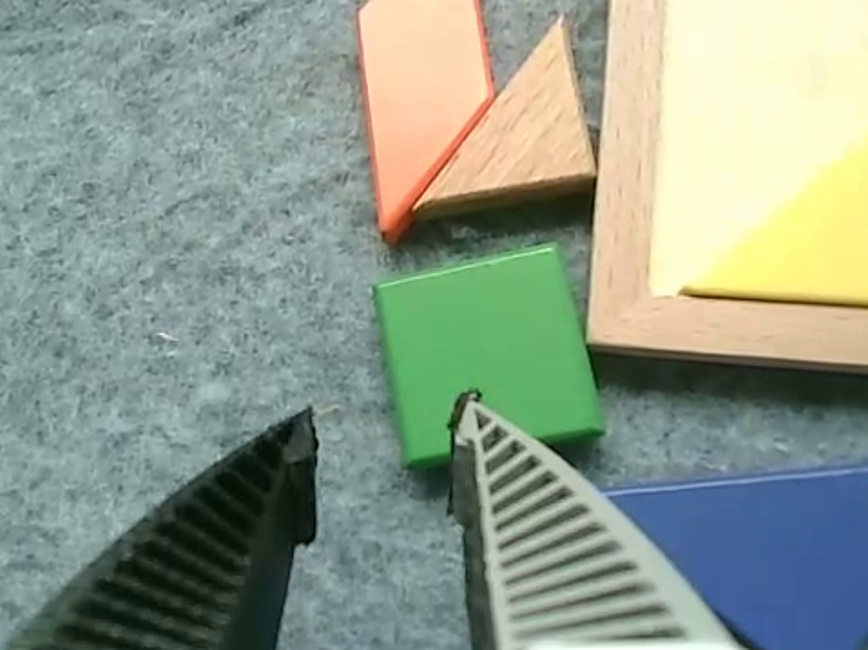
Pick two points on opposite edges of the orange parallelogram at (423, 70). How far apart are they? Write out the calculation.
Physical size ≈ 2.5 cm
Edge pixels: (364, 77), (488, 63)
Apparent size = √((488 - 364)² + (77 - 63)²) = 125 px
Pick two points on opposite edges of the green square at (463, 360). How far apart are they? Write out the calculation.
Physical size ≈ 3.5 cm
Edge pixels: (388, 375), (582, 338)
Apparent size = √((582 - 388)² + (375 - 338)²) = 197 px
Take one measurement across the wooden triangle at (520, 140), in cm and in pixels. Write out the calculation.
Physical size ≈ 2.3 cm
Edge pixels: (486, 114), (580, 187)
Apparent size = √((580 - 486)² + (187 - 114)²) = 119 px
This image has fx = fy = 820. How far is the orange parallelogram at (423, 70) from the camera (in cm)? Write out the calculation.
Distance from the camera = focal length · physical size / apparent size = 820 · 2.5 / 125 = 16.4 cm
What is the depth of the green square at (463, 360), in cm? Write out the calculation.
Distance from the camera = focal length · physical size / apparent size = 820 · 3.5 / 197 = 14.6 cm
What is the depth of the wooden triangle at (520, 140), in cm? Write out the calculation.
Distance from the camera = focal length · physical size / apparent size = 820 · 2.3 / 119 = 15.8 cm
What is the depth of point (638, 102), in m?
0.150
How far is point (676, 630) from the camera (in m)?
0.079
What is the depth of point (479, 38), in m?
0.160
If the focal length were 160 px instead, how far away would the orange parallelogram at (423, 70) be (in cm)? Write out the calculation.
Distance from the camera = focal length · physical size / apparent size = 160 · 2.5 / 125 = 3.2 cm
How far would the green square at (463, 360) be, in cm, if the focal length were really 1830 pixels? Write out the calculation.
Distance from the camera = focal length · physical size / apparent size = 1830 · 3.5 / 197 = 32.5 cm
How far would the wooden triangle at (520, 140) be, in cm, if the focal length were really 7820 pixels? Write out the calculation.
Distance from the camera = focal length · physical size / apparent size = 7820 · 2.3 / 119 = 151.1 cm
